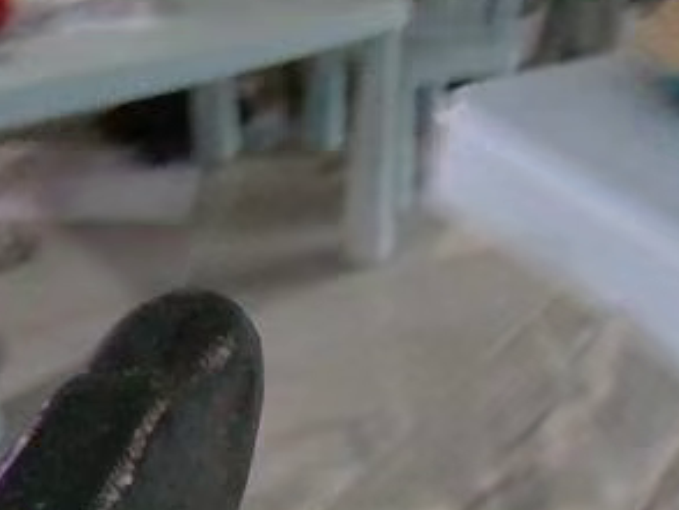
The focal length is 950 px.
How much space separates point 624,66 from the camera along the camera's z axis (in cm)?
41.1

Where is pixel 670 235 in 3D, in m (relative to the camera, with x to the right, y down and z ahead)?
(0.113, -0.007, 0.308)

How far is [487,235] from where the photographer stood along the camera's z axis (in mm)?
373

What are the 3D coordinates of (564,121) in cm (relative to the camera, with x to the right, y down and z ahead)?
(9.0, -5.4, 36.9)

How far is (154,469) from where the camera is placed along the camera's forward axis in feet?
0.244

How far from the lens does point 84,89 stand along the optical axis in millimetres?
1037

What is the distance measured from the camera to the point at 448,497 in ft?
3.724

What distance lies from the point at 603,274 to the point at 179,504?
273mm

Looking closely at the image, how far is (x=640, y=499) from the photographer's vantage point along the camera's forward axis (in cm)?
112.7

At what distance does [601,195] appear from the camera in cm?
32.8

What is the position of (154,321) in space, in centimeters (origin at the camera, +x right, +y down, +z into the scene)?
(-1.7, 0.6, 9.4)

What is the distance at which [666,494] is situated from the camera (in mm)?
1134

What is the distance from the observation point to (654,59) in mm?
379
